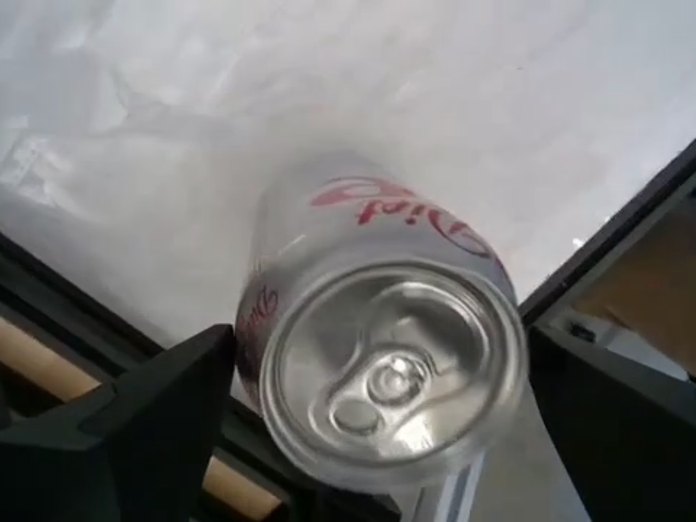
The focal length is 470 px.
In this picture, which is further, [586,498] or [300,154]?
[300,154]

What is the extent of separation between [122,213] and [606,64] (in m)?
0.222

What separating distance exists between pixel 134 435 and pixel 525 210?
8.14 inches

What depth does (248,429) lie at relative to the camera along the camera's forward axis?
0.227 metres

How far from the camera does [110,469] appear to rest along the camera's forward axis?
0.194 ft

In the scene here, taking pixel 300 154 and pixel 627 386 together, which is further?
pixel 300 154

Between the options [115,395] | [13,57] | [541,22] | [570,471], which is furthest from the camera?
[541,22]

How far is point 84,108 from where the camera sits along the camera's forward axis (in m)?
0.182

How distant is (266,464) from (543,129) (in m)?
0.206

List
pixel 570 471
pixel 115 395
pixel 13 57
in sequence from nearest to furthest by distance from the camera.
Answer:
pixel 115 395, pixel 570 471, pixel 13 57

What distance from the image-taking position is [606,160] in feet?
0.746

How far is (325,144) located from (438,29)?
0.066 m

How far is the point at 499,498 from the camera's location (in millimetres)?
1387

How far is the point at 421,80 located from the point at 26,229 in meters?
0.180

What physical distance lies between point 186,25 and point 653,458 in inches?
7.68

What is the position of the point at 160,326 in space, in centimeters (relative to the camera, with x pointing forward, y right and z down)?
(21.7, -8.9, 3.1)

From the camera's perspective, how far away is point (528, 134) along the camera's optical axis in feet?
0.713

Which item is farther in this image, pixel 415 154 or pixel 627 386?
pixel 415 154

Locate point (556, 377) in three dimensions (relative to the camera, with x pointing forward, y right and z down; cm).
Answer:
(9.3, 4.0, 2.3)

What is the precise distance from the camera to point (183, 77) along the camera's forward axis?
18.5 cm

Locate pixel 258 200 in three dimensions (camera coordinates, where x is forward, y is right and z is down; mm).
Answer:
(206, -40, -27)

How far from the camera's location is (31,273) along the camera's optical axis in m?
0.189

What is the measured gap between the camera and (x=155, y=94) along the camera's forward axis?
185mm
